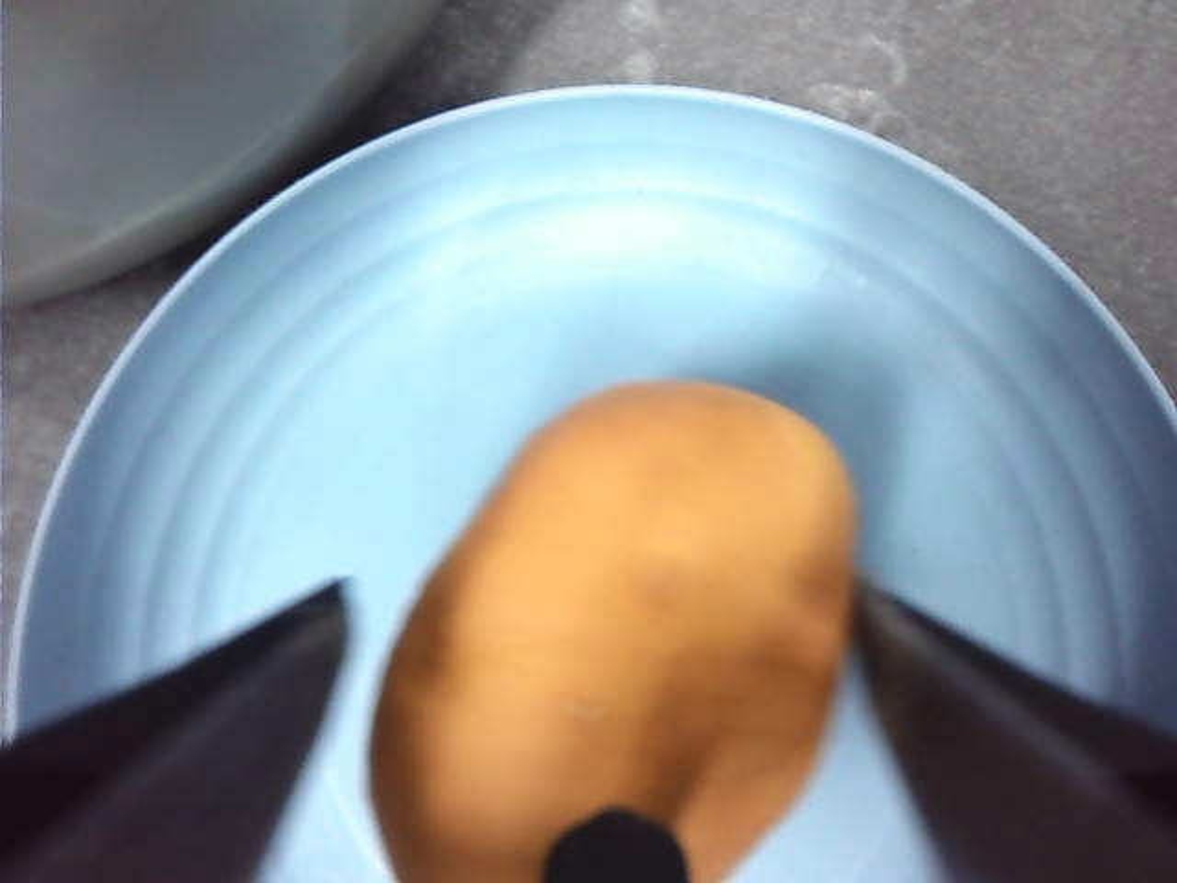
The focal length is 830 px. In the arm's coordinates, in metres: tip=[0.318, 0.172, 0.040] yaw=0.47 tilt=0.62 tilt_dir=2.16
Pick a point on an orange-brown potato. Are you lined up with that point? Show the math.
Orange-brown potato: pixel (626, 607)
Going straight down, the gripper lands at: (602, 598)
Offset right in the picture ≈ 0.005 m
Offset up in the picture ≈ -0.003 m
Picture right, in the arm's axes = (cos(yaw), sin(yaw)) = (cos(0.47), sin(0.47)) = (0.892, 0.453)
Picture up, in the arm's axes = (-sin(yaw), cos(yaw)) = (-0.453, 0.892)
Move = offset right * picture right + offset up * picture up = 0.005 * (0.892, 0.453) + (-0.003) * (-0.453, 0.892) = (0.006, 0.000) m
Goal = tip + move = (0.318, 0.172) + (0.006, 0.000) = (0.324, 0.172) m
Distance to move = sqrt(0.006^2 + 0.000^2) = 0.006 m
Lined up (within 0.02 m)? 0.006 < 0.02, so yes
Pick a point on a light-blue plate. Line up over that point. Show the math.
Light-blue plate: pixel (550, 238)
Going straight down, the gripper lands at: (602, 598)
Offset right in the picture ≈ -0.013 m
Offset up in the picture ≈ 0.073 m
Picture right, in the arm's axes = (cos(yaw), sin(yaw)) = (cos(0.47), sin(0.47)) = (0.892, 0.453)
Picture up, in the arm's axes = (-sin(yaw), cos(yaw)) = (-0.453, 0.892)
Move = offset right * picture right + offset up * picture up = -0.013 * (0.892, 0.453) + 0.073 * (-0.453, 0.892) = (-0.045, 0.059) m
Goal = tip + move = (0.318, 0.172) + (-0.045, 0.059) = (0.273, 0.231) m
Distance to move = sqrt((-0.045)^2 + 0.059^2) = 0.074 m
Already lined up (within 0.02 m)? 0.074 >= 0.02, so no
